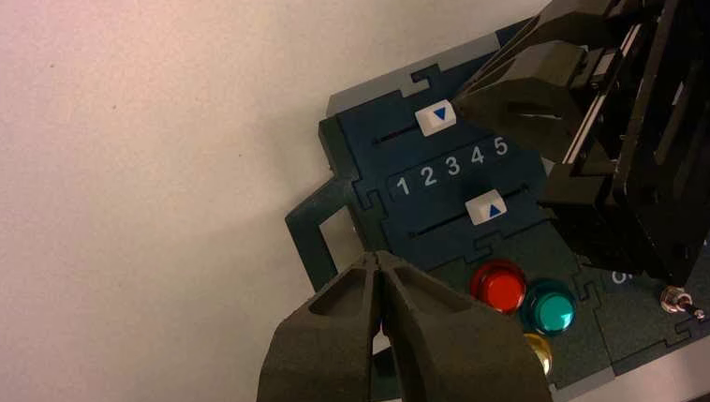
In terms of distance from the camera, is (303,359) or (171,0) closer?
(303,359)

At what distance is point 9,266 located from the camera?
0.288 m

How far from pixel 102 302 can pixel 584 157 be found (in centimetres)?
32.2

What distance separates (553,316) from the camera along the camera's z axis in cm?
22.9

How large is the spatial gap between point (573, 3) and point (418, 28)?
0.531ft

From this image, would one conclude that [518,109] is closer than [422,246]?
Yes

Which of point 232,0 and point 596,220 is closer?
point 596,220

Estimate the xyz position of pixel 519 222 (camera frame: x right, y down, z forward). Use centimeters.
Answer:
(9.4, 1.2, 23.2)

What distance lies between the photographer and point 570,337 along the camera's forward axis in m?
0.242

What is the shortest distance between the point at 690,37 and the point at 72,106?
341 millimetres

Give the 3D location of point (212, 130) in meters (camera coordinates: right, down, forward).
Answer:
(-0.104, -0.051, 0.295)

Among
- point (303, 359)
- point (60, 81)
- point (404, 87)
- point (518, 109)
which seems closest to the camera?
point (303, 359)

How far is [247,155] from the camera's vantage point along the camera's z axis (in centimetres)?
29.9

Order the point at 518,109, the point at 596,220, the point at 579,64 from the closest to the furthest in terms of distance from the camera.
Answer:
the point at 596,220, the point at 579,64, the point at 518,109

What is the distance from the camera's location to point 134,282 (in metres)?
0.298

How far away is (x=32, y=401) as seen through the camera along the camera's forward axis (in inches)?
11.72

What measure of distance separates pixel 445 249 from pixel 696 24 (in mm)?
146

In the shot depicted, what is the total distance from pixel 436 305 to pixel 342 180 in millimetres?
135

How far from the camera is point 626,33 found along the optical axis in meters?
0.147

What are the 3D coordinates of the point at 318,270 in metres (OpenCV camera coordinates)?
(-0.020, 0.038, 0.222)

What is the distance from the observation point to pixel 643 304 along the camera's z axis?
0.244 metres

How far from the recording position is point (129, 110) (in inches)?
11.32

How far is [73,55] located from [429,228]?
27.3cm
